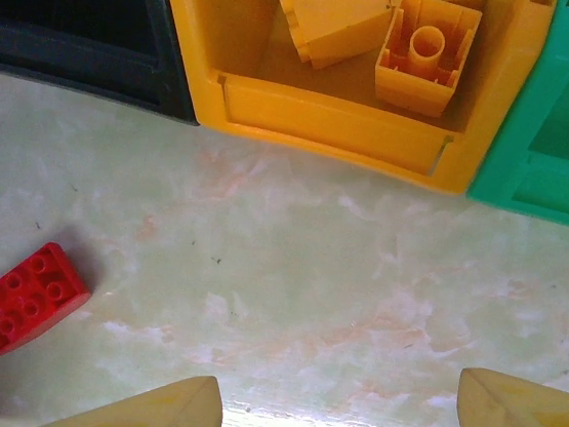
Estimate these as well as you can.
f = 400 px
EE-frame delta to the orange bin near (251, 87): 0.033 meters to the left, 0.059 meters up, 0.099 meters forward.
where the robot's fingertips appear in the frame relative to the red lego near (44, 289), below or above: Below.
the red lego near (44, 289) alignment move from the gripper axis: 0.148 meters to the left, 0.038 meters down.
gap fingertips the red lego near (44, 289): 0.183 meters.
